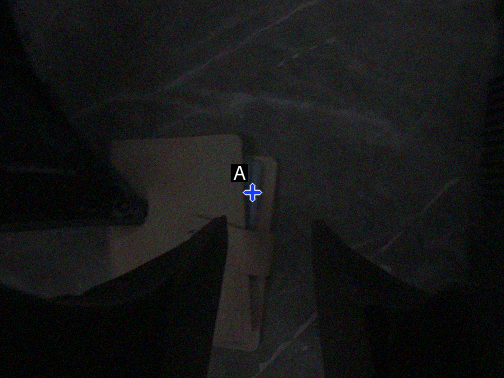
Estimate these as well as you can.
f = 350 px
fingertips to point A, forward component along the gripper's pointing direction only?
1.2 inches ahead.
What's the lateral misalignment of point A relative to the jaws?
Probably 0.4 inches left.
